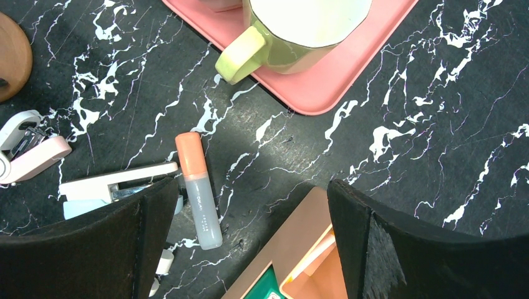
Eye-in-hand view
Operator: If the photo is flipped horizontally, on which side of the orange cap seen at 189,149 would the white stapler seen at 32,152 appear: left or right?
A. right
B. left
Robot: A
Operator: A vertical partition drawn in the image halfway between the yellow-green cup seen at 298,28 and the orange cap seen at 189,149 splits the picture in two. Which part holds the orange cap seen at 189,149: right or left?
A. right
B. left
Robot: B
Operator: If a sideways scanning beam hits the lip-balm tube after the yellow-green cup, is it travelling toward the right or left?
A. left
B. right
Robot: A
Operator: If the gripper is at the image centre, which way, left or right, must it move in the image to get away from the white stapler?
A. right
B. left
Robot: A
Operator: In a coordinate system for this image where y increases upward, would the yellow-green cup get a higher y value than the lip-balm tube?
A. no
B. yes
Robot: B
